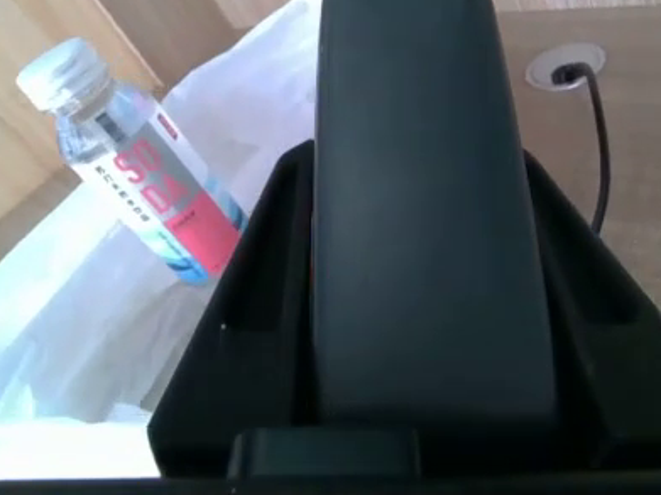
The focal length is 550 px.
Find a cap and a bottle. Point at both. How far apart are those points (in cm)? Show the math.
Cap: pixel (58, 80), depth ≈ 26.8 cm
Bottle: pixel (125, 147), depth ≈ 28.4 cm
Difference across the image ≈ 4.2 cm
Depth difference = 28.4 - 26.8 = 1.6 cm
Total distance = √(difference across the image² + depth difference²) = √(4.2² + 1.6²) = 4.5 cm
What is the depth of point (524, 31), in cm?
46.3
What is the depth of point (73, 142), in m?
0.282
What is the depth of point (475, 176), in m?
0.083
